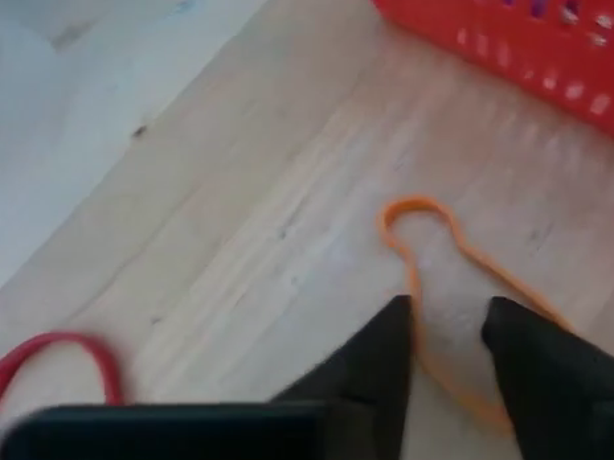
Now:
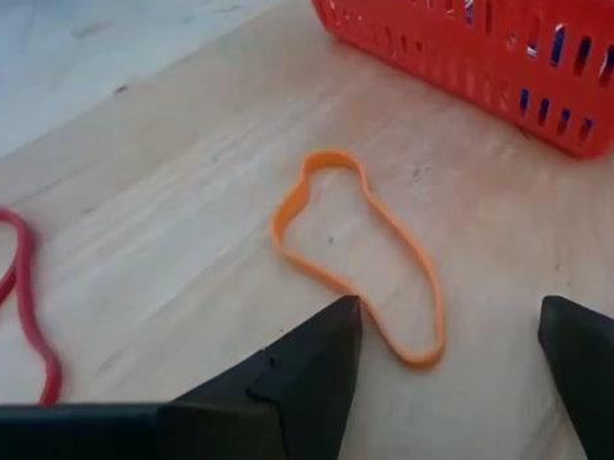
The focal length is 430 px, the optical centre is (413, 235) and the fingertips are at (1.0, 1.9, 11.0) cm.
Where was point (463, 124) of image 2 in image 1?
[582, 155]
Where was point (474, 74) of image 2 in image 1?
[608, 99]
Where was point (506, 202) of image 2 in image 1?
out of view
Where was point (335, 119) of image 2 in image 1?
[418, 156]
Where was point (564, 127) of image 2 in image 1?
out of view
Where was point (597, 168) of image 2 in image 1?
out of view
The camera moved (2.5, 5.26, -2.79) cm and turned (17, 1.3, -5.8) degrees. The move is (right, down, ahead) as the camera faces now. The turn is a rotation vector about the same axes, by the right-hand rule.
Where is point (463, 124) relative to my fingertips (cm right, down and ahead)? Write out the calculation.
In image 1: (582, 155)
Lens distortion: small
Without the rotation = (582, 155) rotated by (-17, -1.3, 5.8) degrees = (571, 300)
Shift in y = 300 − 124 = 176 px
Pixels from centre = 300 − 235 = 65 px
Depth = (focal length × move down − pixels from centre × move ahead) / shift = (430 × 5.26 − 65 × (-2.79)) / 176 = (2261.8 − (-181.35)) / 176 = 2443.15 / 176 = 13.9 cm
Right of the camera = (x − centre x) × depth / focal length = (463 − 413) × 13.9 / 430 = 1.6 cm
Down from the camera = (y − centre y) × depth / focal length = (124 − 235) × 13.9 / 430 = -3.6 cm
From the fingertips = (right, down, depth) − fingertips = (1.6, -3.6, 13.9) − (1.0, 1.9, 11.0) = (0.6, -5.5, 2.9) cm
Between the fingers? no
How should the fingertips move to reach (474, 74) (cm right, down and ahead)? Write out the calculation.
In image 1: (608, 99)
Lens distortion: small
Without the rotation = (608, 99) rotated by (-17, -1.3, 5.8) degrees = (595, 250)
Shift in y = 250 − 74 = 176 px
Pixels from centre = 250 − 235 = 15 px
Depth = (focal length × move down − pixels from centre × move ahead) / shift = (430 × 5.26 − 15 × (-2.79)) / 176 = (2261.8 − (-41.85)) / 176 = 2303.65 / 176 = 13.1 cm
Right of the camera = (x − centre x) × depth / focal length = (474 − 413) × 13.1 / 430 = 1.9 cm
Down from the camera = (y − centre y) × depth / focal length = (74 − 235) × 13.1 / 430 = -4.9 cm
From the fingertips = (right, down, depth) − fingertips = (1.9, -4.9, 13.1) − (1.0, 1.9, 11.0) = (0.9, -6.8, 2.1) cm
Between the fingers? no
